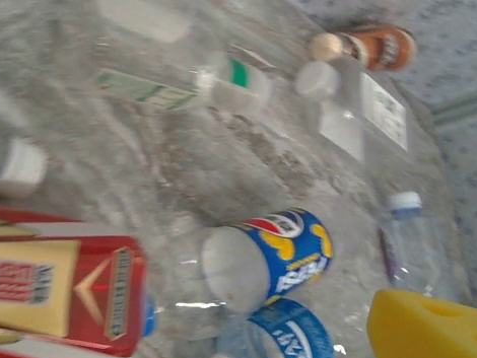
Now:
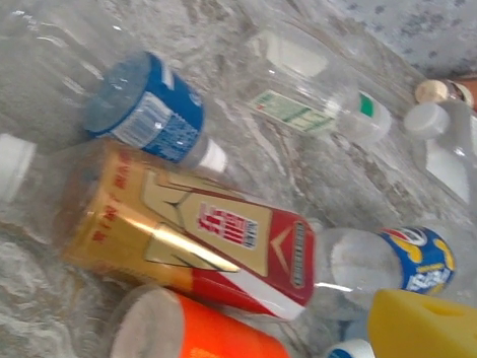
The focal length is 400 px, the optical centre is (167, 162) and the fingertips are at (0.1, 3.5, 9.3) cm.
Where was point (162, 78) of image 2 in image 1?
out of view
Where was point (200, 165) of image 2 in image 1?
[0, 181]
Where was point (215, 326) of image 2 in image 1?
out of view
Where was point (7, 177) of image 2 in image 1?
out of view
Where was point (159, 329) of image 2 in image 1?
out of view
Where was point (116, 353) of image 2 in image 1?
out of view
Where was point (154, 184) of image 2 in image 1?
out of view
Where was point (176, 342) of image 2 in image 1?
out of view
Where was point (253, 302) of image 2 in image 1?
out of view
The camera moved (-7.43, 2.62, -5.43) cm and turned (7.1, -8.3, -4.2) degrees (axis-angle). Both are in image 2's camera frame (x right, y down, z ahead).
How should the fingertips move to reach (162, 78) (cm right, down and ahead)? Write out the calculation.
In image 1: out of view, so can't triangulate
Estimated depth ≈ 21.4 cm
Right of the camera = (x - centre x) * depth / focal length = (162 - 167) * 21.4 / 400 = -0.3 cm
Down from the camera = (y - centre y) * depth / focal length = (78 - 162) * 21.4 / 400 = -4.5 cm
From the fingertips = (right, down, depth) - fingertips = (-0.3, -4.5, 21.4) - (0.1, 3.5, 9.3) = (-0.4, -8.0, 12.1) cm
Between the fingers? no
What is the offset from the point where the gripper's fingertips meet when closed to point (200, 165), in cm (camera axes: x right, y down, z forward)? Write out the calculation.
In image 1: (0, 181)
Lens distortion: small
Corrected for the turn = (0, 181) rotated by (-7.1, 8.3, 4.2) degrees = (60, 219)
Shift in x = 60 - 200 = -140 px
Pixels from centre = 60 - 167 = -107 px
Depth = (focal length * move right - pixels from centre * move ahead) / shift = (400 * (-7.43) - (-107) * (-5.43)) / (-140) = (-2972 - 581.01) / (-140) = -3553.01 / (-140) = 25.4 cm
Right of the camera = (x - centre x) * depth / focal length = (200 - 167) * 25.4 / 400 = 2.1 cm
Down from the camera = (y - centre y) * depth / focal length = (165 - 162) * 25.4 / 400 = 0.2 cm
From the fingertips = (right, down, depth) - fingertips = (2.1, 0.2, 25.4) - (0.1, 3.5, 9.3) = (2.0, -3.3, 16.1) cm
Between the fingers? no
